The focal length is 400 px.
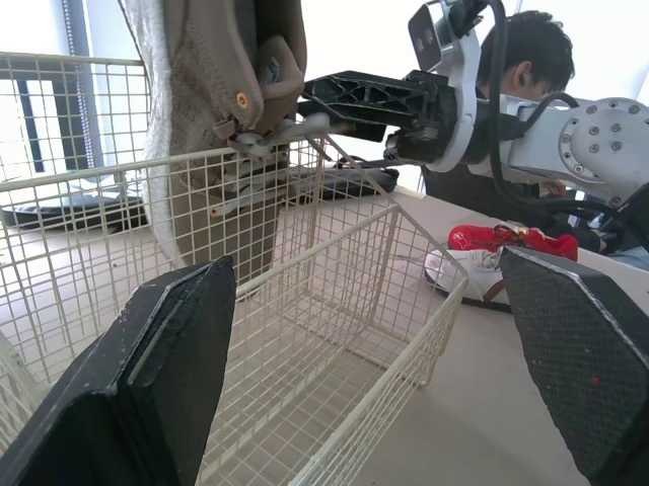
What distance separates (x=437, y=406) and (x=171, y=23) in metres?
0.30

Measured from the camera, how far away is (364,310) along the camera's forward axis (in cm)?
40.1

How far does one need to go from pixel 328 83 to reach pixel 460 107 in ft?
0.28

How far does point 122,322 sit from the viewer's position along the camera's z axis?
6.5cm

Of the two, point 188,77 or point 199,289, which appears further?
point 188,77

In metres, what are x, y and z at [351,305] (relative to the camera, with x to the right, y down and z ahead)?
(0.026, 0.066, 0.408)

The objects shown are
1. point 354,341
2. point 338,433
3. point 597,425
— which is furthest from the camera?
point 354,341

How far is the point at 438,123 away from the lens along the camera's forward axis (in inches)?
9.86

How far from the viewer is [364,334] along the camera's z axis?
0.38 m

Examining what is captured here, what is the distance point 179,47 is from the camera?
211mm

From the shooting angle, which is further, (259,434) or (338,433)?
(259,434)

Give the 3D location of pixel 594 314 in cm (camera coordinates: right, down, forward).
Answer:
(4.4, 1.2, 6.5)

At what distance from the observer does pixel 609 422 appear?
62mm

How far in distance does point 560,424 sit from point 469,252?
1.433 ft

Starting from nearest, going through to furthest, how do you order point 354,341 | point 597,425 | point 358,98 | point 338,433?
1. point 597,425
2. point 338,433
3. point 358,98
4. point 354,341

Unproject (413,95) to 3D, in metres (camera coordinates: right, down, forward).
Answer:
(0.051, -0.085, 0.238)

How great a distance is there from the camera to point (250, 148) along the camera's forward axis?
228mm

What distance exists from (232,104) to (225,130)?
0.062 ft

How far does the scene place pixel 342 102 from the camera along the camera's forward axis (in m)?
0.23

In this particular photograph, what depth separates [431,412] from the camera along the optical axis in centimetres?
29.7

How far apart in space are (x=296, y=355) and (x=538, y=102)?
0.867 ft

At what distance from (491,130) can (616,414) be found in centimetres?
23.4
